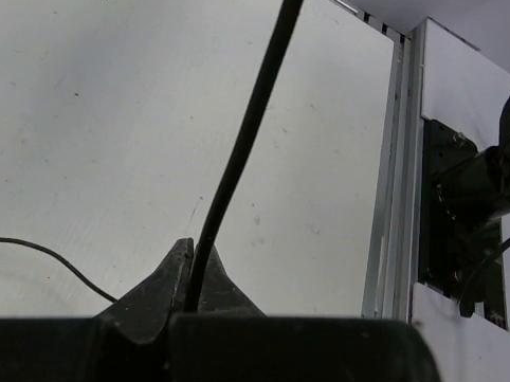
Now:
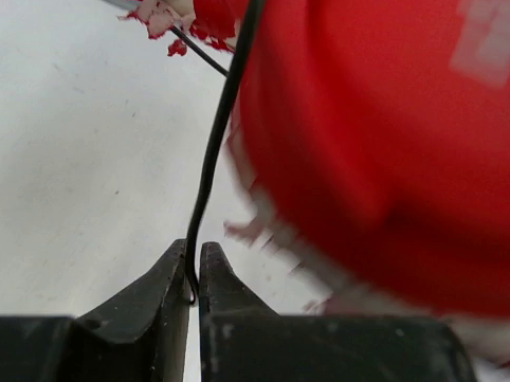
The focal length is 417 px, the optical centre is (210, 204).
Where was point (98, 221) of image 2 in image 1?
[47, 130]
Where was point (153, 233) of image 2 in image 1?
[118, 153]
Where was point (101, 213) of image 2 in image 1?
[51, 120]
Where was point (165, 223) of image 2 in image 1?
[135, 143]
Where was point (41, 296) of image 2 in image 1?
out of view
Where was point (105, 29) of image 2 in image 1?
out of view
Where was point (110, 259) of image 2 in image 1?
[58, 181]
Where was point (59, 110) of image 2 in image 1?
out of view
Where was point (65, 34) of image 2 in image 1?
out of view
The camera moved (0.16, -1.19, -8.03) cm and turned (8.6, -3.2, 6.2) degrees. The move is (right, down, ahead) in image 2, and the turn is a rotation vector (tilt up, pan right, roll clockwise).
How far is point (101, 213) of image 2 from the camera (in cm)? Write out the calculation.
Same point in image 1: (51, 120)
Lens distortion: small
With the camera's turn undone = (51, 120) rotated by (-8.6, 3.2, -6.2) degrees = (75, 200)
Disparity in x = 75 - 101 = -26 px
Pixels from centre = 75 - 210 = -135 px
Depth = (focal length * move right - pixels from centre * move ahead) / disparity = (417 * 0.16 - (-135) * (-8.03)) / (-26) = (66.72 - 1084.05) / (-26) = -1017.33 / (-26) = 39.1 cm
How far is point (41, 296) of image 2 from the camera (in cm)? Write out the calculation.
Same point in image 1: out of view, so can't triangulate
Depth by eye ≈ 33.2 cm
